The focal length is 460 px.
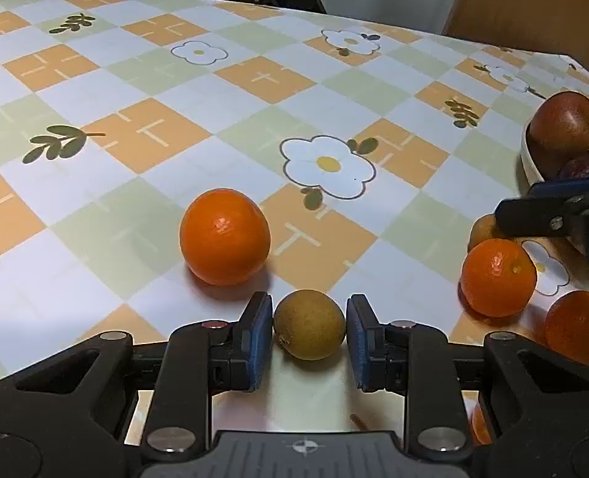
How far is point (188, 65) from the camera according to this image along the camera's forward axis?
1.023 feet

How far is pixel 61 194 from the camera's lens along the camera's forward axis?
0.668ft

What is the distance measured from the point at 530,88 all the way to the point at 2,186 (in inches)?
19.30

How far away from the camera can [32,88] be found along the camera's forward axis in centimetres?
25.6

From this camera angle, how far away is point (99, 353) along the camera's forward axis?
0.091 metres

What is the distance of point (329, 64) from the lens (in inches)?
14.11

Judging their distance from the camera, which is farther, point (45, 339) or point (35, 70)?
point (35, 70)

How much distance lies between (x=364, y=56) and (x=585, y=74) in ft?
1.402

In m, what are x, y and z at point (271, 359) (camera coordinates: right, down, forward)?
(-0.009, 0.046, 0.173)

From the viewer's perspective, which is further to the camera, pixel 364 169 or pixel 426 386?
pixel 364 169

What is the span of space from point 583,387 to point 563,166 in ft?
0.786

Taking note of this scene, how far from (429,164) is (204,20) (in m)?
0.242

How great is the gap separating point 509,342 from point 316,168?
180 mm

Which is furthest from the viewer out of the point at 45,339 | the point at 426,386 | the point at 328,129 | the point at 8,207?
the point at 328,129

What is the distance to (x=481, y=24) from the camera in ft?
2.024

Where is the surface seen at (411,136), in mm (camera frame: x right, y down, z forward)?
(81, -70, 307)

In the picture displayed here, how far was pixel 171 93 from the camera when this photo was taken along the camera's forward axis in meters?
0.281

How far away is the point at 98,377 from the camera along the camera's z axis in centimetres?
8.0

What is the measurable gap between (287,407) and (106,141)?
17.1 cm

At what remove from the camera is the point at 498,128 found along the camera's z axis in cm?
34.9

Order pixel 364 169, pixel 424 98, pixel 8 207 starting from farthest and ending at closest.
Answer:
pixel 424 98, pixel 364 169, pixel 8 207

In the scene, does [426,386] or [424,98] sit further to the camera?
[424,98]

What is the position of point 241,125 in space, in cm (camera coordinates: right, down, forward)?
(-3.2, -6.8, 27.2)
